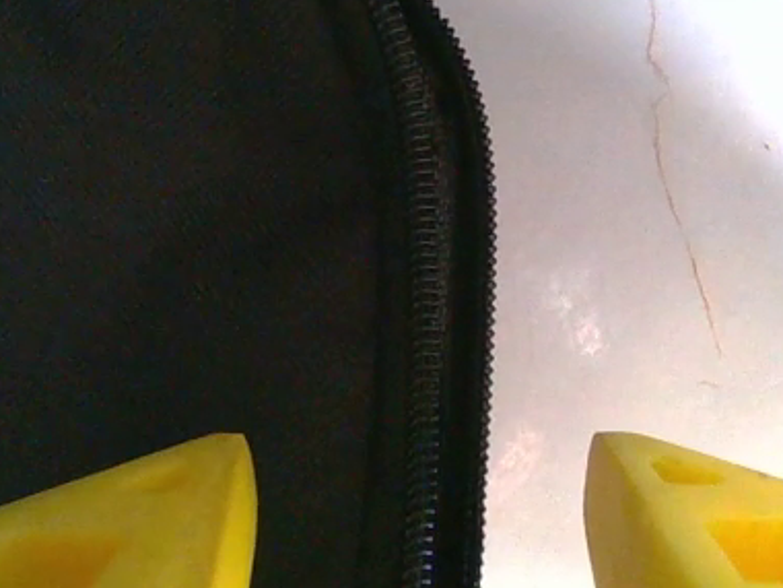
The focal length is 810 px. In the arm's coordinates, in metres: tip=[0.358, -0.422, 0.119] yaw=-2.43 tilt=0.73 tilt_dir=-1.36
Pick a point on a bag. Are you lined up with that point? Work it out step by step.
Bag: at (120, 153)
Spot straight below the gripper: (253, 401)
Offset right in the image ≈ -0.031 m
Offset up in the image ≈ 0.053 m
Image right, in the arm's axes = (cos(yaw), sin(yaw)) = (cos(-2.43), sin(-2.43)) = (-0.757, -0.653)
Image up, in the arm's axes = (-sin(yaw), cos(yaw)) = (0.653, -0.757)
Move = offset right × image right + offset up × image up = -0.031 × (-0.757, -0.653) + 0.053 × (0.653, -0.757) = (0.058, -0.020) m
New position = tip + move = (0.358, -0.422) + (0.058, -0.020) = (0.416, -0.442) m
Distance to move = √(0.058² + (-0.020)²) = 0.061 m
Lined up (within 0.02 m)? 0.061 ≥ 0.02, so no
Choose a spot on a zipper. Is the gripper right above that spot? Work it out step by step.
Zipper: at (435, 473)
Spot straight below the gripper: (253, 401)
Offset right in the image ≈ 0.014 m
Offset up in the image ≈ -0.005 m
Image right, in the arm's axes = (cos(yaw), sin(yaw)) = (cos(-2.43), sin(-2.43)) = (-0.757, -0.653)
Image up, in the arm's axes = (-sin(yaw), cos(yaw)) = (0.653, -0.757)
Move = offset right × image right + offset up × image up = 0.014 × (-0.757, -0.653) + (-0.005) × (0.653, -0.757) = (-0.014, -0.005) m
New position = tip + move = (0.358, -0.422) + (-0.014, -0.005) = (0.344, -0.427) m
Distance to move = √((-0.014)² + (-0.005)²) = 0.015 m
Lined up (within 0.02 m)? 0.015 < 0.02, so yes
